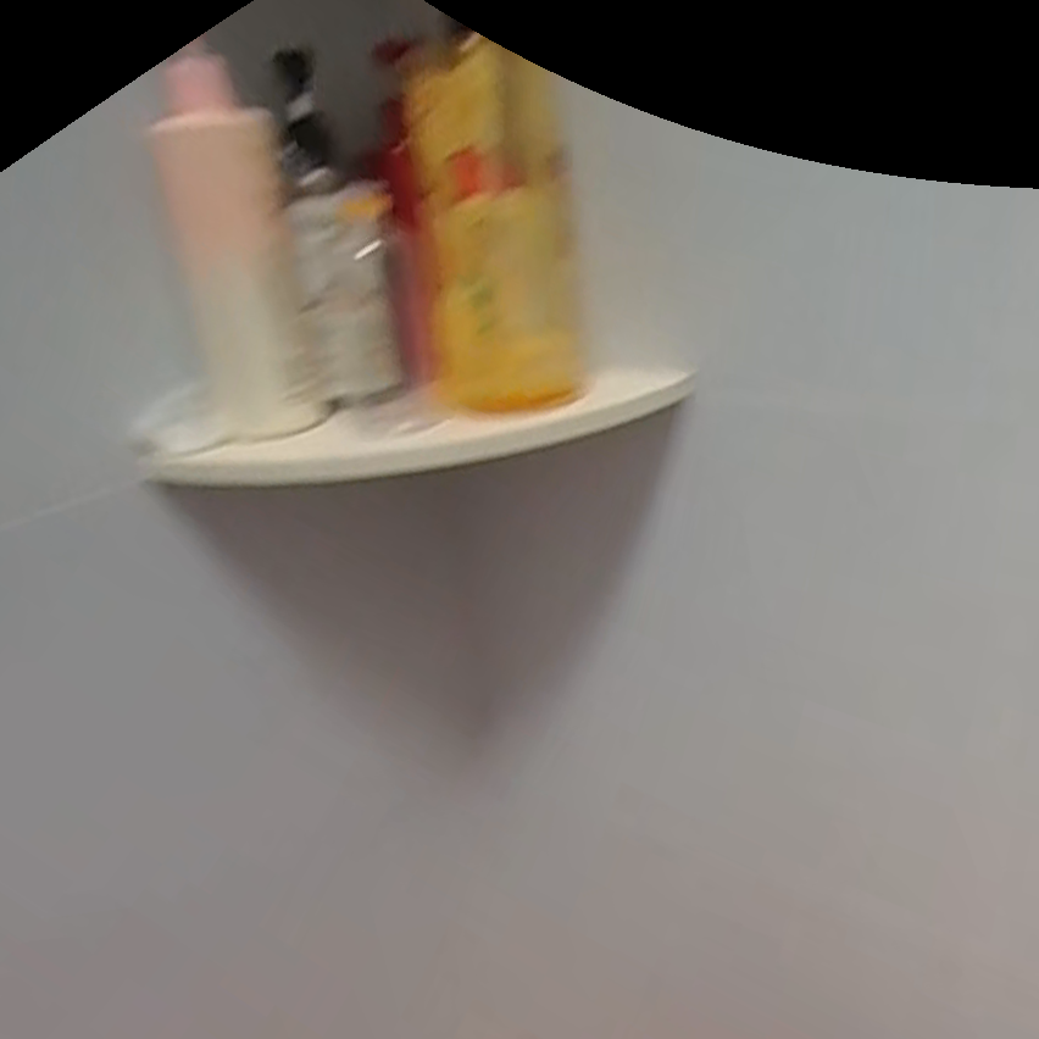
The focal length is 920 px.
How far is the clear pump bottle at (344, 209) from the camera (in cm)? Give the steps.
Edge pixels: (308, 48), (351, 405)
Physical size: about 22.0 cm
Size in the image = sqrt((351 - 308)^2 + (405 - 48)^2) = 360 px
Distance = focal length * physical size / size in the image = 920 * 22.0 / 360 = 56.2 cm
